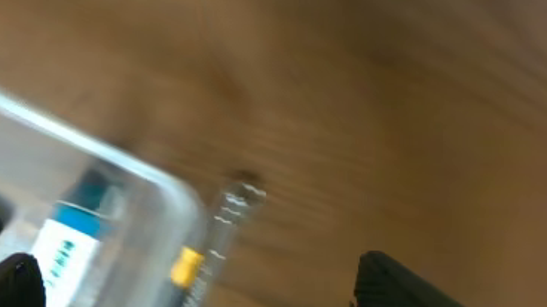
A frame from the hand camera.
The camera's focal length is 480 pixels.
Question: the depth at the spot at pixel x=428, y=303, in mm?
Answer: 77 millimetres.

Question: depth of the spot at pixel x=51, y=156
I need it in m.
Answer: Maybe 0.277 metres.

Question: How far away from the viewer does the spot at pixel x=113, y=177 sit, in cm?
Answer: Close to 28.9 centimetres.

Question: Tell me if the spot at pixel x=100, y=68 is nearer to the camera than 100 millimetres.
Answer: nope

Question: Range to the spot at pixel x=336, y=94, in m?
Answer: I'd say 0.328 metres.

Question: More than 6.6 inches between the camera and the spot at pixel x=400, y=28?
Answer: yep

